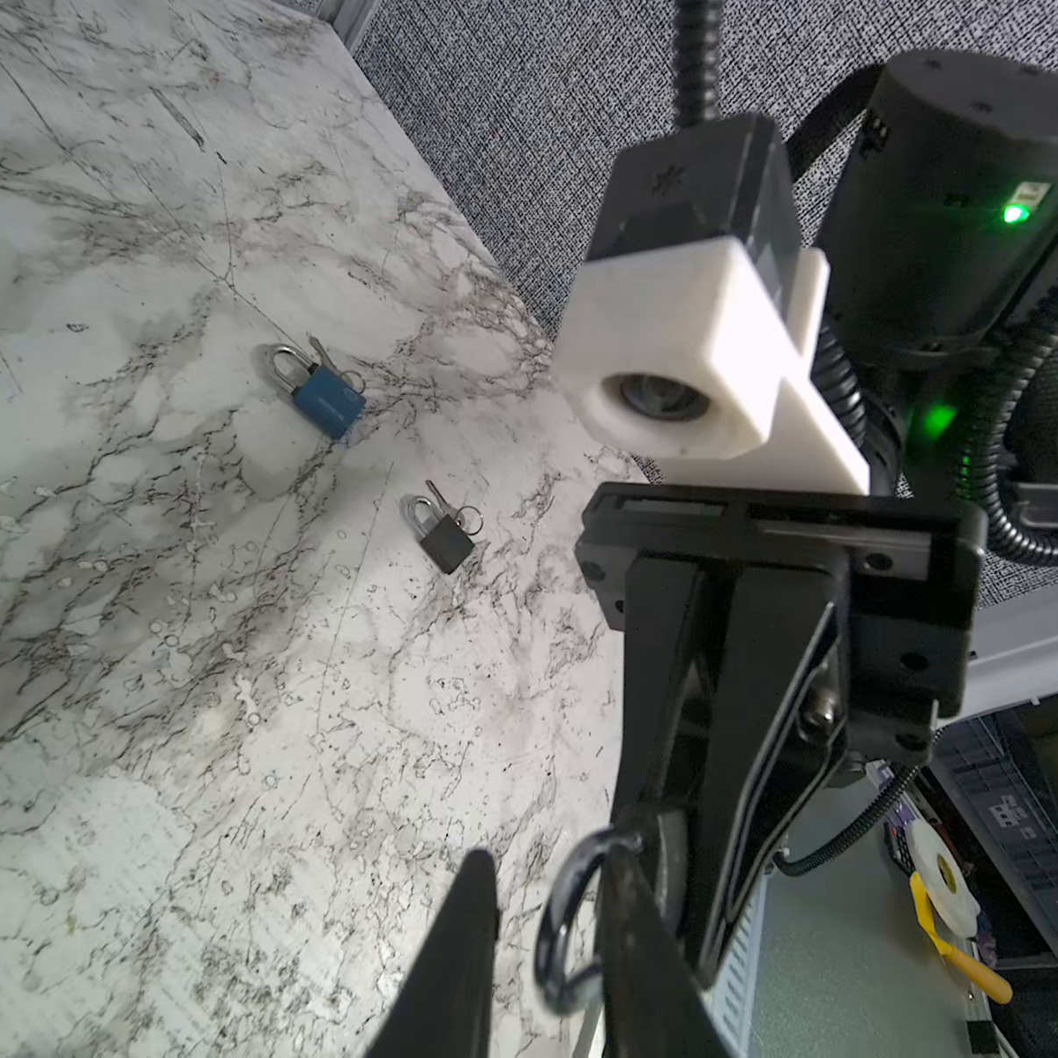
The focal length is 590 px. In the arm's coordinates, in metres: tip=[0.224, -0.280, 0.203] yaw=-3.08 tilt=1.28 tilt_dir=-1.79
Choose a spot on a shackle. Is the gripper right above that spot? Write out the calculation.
Shackle: at (554, 924)
Where the gripper would land: (540, 885)
Error right in the image ≈ -0.010 m (measured in the arm's xy plane; from this camera angle, the point appears right of the landing spot)
Error up in the image ≈ -0.008 m
Image right, in the arm's axes = (cos(yaw), sin(yaw)) = (cos(-3.08), sin(-3.08)) = (-0.998, -0.062)
Image up, in the arm's axes = (-sin(yaw), cos(yaw)) = (0.062, -0.998)
Move = error right × image right + error up × image up = -0.010 × (-0.998, -0.062) + (-0.008) × (0.062, -0.998) = (0.009, 0.009) m
Goal = tip + move = (0.224, -0.280) + (0.009, 0.009) = (0.233, -0.271) m
Length of the move = √(0.009² + 0.009²) = 0.013 m
Lined up (within 0.02 m)? 0.013 < 0.02, so yes
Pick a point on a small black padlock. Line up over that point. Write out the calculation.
Small black padlock: at (446, 540)
Where the gripper would land: (540, 885)
Error right in the image ≈ 0.090 m (measured in the arm's xy plane; from this camera angle, the point appears left of the landing spot)
Error up in the image ≈ 0.234 m
Image right, in the arm's axes = (cos(yaw), sin(yaw)) = (cos(-3.08), sin(-3.08)) = (-0.998, -0.062)
Image up, in the arm's axes = (-sin(yaw), cos(yaw)) = (0.062, -0.998)
Move = error right × image right + error up × image up = 0.090 × (-0.998, -0.062) + 0.234 × (0.062, -0.998) = (-0.075, -0.239) m
Goal = tip + move = (0.224, -0.280) + (-0.075, -0.239) = (0.149, -0.519) m
Length of the move = √((-0.075)² + (-0.239)²) = 0.250 m
Lined up before moving (within 0.02 m)? 0.250 ≥ 0.02, so no
